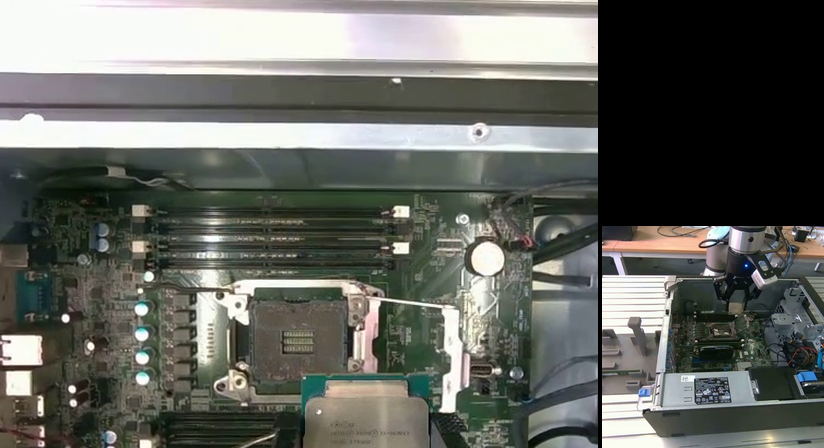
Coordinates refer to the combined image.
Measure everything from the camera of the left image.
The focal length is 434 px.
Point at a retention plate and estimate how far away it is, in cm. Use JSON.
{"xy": [452, 357], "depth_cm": 21.8}
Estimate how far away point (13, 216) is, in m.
0.210
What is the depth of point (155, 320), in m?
0.263
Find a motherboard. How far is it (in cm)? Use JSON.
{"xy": [113, 324], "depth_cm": 26.3}
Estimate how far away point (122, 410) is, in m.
0.265
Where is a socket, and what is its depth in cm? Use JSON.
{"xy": [299, 343], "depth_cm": 26.2}
